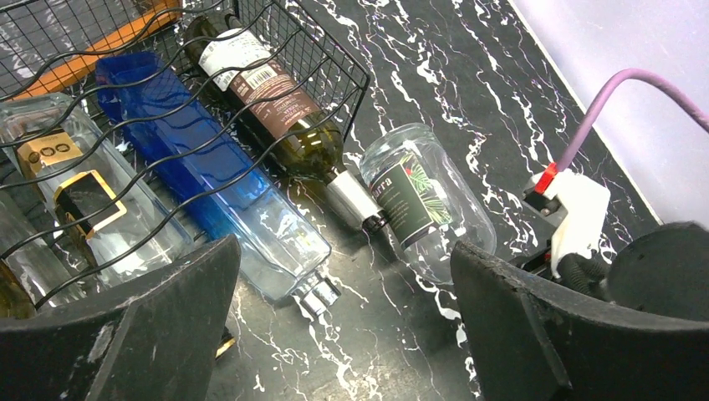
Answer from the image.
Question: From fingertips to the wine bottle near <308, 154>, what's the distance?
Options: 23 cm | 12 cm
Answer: 23 cm

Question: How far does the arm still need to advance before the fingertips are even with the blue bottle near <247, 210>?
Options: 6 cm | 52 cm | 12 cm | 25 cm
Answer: 12 cm

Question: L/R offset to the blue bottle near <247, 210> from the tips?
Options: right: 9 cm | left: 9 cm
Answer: left: 9 cm

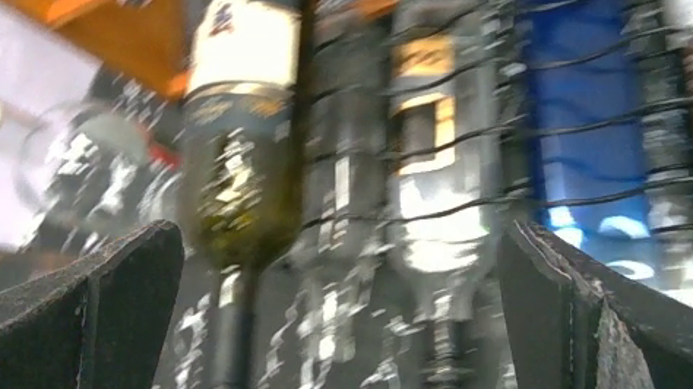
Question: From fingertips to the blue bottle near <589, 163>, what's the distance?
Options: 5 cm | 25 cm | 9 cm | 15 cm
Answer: 25 cm

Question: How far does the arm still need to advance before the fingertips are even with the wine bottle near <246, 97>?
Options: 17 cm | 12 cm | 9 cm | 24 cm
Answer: 17 cm

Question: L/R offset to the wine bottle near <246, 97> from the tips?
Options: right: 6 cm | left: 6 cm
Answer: left: 6 cm

